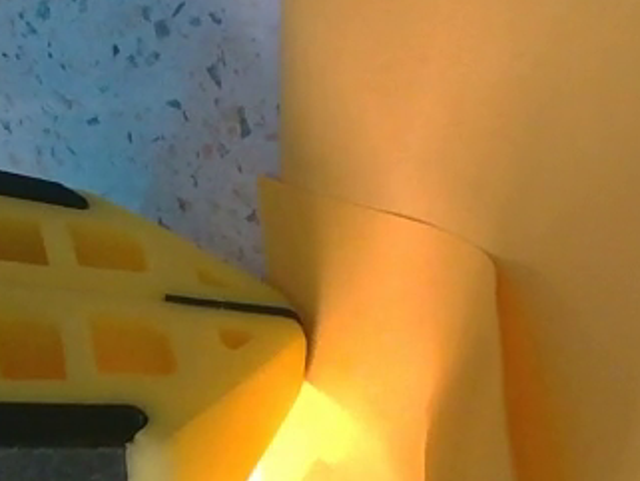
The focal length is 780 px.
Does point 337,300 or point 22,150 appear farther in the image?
point 22,150

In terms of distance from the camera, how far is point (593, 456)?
0.09m

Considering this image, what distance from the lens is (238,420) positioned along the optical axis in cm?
10.1

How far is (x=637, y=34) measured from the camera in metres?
0.08

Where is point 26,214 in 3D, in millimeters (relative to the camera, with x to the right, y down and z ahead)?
(-39, -3, 110)

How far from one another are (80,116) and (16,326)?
0.200 ft

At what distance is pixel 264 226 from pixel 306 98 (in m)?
0.02

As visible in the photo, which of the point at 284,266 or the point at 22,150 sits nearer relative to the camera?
the point at 284,266

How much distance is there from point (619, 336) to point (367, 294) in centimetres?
3.6

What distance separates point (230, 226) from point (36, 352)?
42mm

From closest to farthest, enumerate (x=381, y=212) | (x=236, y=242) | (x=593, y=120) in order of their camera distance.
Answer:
(x=593, y=120) < (x=381, y=212) < (x=236, y=242)

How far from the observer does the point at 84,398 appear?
86 mm

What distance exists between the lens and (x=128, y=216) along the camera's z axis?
0.393 ft

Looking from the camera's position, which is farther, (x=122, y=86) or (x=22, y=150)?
(x=22, y=150)

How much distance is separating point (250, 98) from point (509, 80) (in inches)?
1.71

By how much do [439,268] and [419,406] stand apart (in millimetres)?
19

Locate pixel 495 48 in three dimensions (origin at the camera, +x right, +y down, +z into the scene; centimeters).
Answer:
(2.1, -2.3, 9.0)

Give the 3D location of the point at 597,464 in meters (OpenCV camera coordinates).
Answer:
(0.033, 0.027, 0.090)

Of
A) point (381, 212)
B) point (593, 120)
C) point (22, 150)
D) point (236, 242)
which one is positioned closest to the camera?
point (593, 120)

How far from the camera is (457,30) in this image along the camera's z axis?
92mm

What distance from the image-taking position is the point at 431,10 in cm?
9.4

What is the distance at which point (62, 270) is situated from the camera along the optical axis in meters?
0.10

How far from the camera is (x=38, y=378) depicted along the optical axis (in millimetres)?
92
